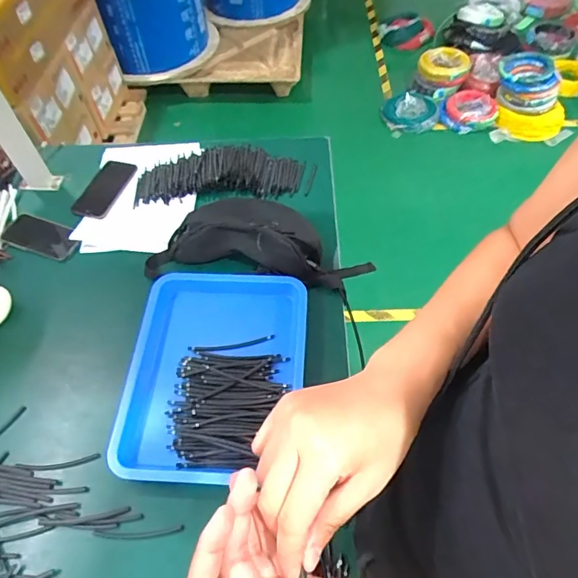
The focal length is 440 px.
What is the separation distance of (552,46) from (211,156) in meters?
2.241

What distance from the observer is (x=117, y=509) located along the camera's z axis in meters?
0.594

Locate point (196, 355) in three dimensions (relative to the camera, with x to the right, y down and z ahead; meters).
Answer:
(-0.149, 0.107, 0.710)

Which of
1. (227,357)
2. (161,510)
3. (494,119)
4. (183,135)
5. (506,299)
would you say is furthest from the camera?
(183,135)

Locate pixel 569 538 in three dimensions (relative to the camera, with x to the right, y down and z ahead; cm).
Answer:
(11.1, 9.9, 17.5)

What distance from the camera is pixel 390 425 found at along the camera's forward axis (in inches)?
10.88

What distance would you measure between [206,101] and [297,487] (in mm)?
2284

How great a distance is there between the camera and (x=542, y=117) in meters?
2.077

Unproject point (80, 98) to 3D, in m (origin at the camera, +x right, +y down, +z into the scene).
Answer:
(-0.843, -0.772, 1.787)

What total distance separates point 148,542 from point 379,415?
454 mm

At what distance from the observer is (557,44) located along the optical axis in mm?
2292

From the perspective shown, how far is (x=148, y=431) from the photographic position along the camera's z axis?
2.111 feet

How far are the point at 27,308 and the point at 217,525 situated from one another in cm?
67.4

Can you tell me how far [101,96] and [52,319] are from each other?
59.70 inches

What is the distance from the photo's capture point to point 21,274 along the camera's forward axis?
0.809 m

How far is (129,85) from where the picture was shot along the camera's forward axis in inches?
81.53

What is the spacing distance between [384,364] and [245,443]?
0.369 meters

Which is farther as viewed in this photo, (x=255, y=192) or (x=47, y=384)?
(x=255, y=192)

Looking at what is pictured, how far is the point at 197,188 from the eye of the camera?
89.6 centimetres

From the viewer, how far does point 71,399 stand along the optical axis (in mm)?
692

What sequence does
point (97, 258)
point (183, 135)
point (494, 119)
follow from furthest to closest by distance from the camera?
1. point (183, 135)
2. point (494, 119)
3. point (97, 258)

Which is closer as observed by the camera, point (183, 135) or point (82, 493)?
point (82, 493)

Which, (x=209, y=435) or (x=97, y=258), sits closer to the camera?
(x=209, y=435)
